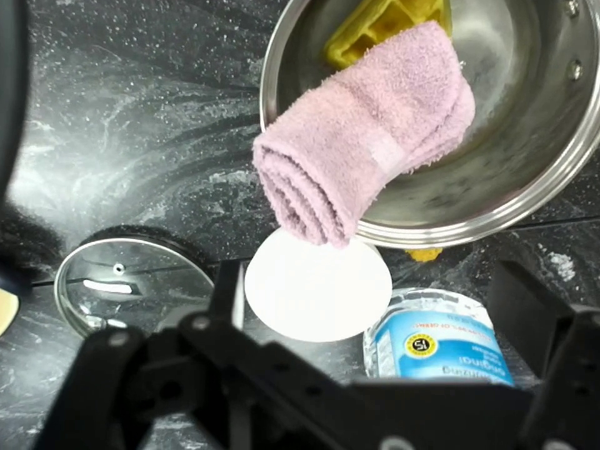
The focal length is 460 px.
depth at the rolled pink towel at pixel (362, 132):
24.6 cm.
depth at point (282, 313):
38.5 cm.
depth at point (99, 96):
34.3 cm.
